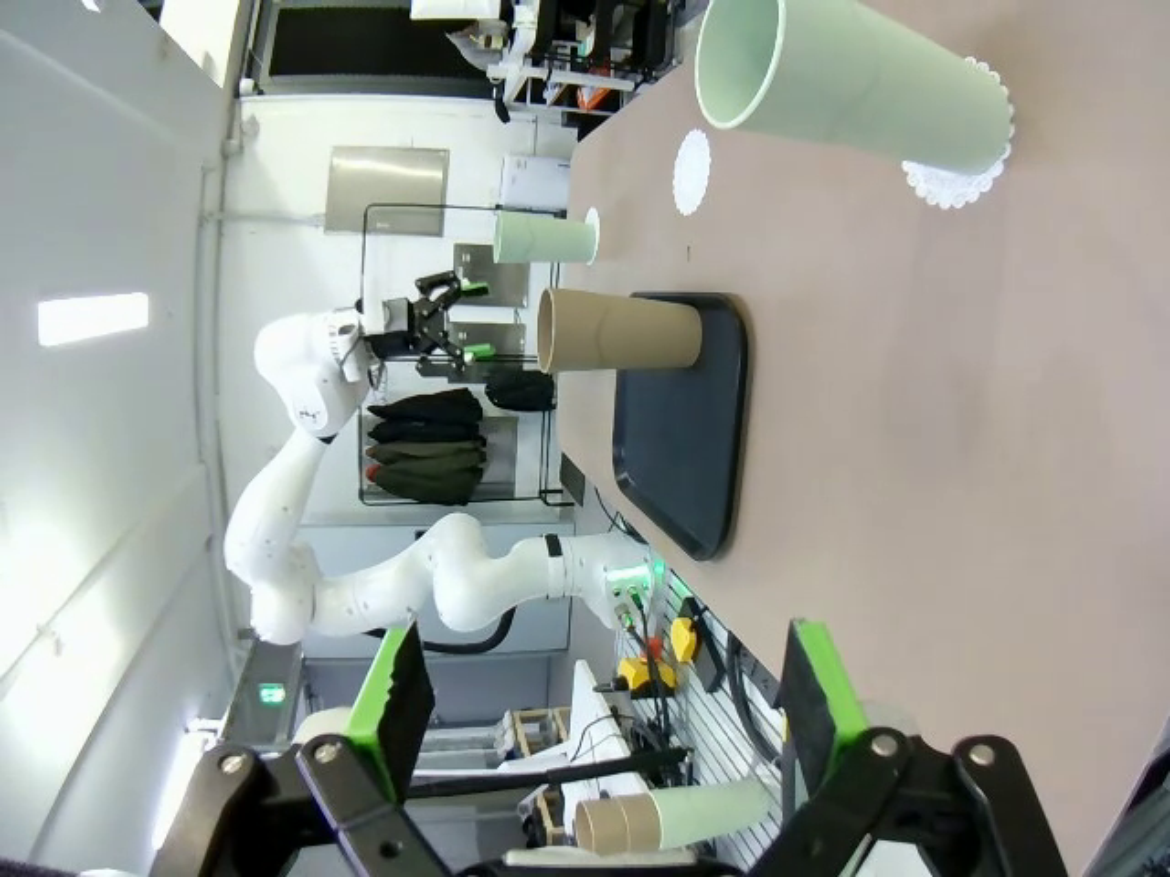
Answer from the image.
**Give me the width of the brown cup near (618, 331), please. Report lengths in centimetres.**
roughly 7.2 centimetres

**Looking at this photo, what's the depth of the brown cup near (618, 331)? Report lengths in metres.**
Close to 0.629 metres.

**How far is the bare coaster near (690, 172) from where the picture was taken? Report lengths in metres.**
About 0.675 metres.

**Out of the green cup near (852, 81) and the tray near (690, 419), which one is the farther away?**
Farther: the tray

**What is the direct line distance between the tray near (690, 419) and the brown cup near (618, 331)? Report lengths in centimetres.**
About 13.1 centimetres apart.

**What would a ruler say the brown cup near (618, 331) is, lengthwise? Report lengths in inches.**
I make the brown cup near (618, 331) about 6.6 inches.

